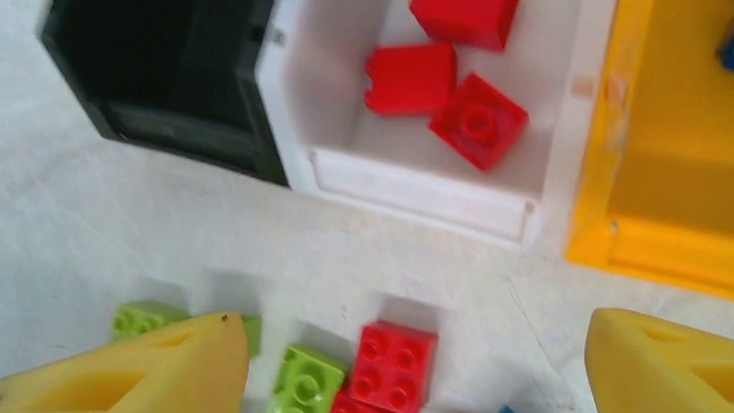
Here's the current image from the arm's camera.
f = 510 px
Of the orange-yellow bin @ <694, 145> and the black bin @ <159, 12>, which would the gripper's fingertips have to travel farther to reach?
The black bin
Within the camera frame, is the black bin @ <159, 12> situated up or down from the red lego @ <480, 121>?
Up
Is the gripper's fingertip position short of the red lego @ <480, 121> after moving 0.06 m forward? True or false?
True
